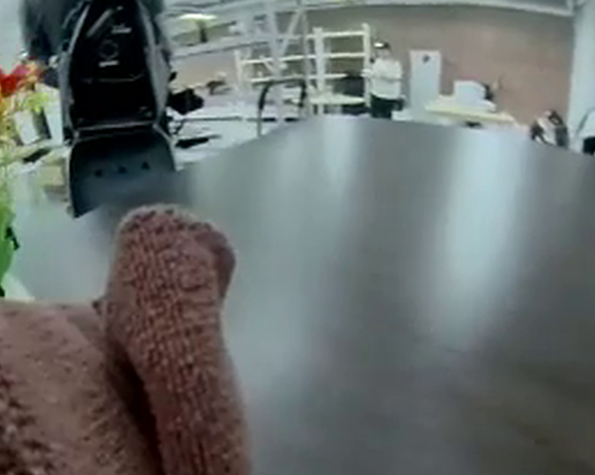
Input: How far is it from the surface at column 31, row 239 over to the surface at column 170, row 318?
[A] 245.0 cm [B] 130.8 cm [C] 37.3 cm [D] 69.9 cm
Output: [C]
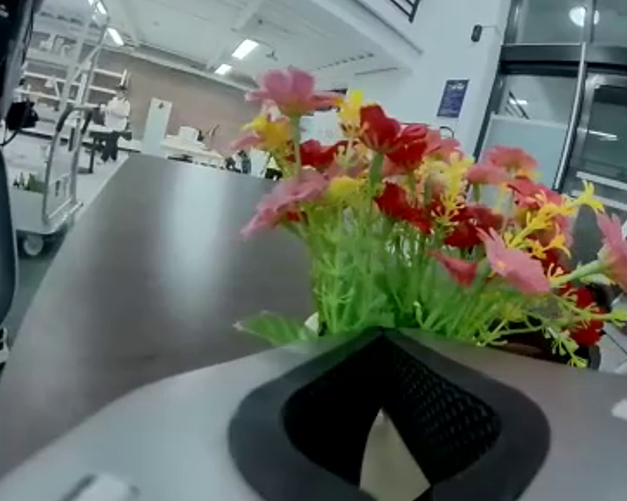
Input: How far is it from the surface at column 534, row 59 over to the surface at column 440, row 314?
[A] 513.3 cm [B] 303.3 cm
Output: [B]
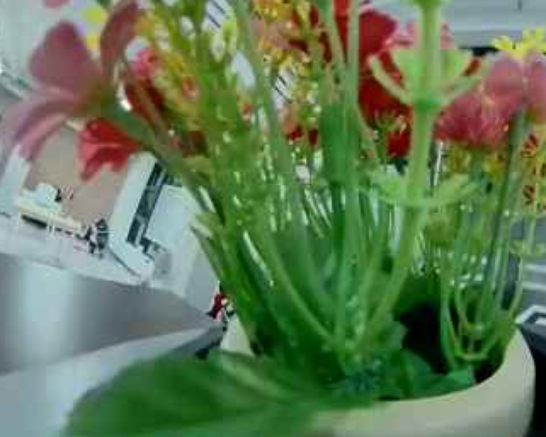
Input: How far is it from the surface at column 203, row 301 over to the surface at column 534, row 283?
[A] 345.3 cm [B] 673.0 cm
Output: [A]
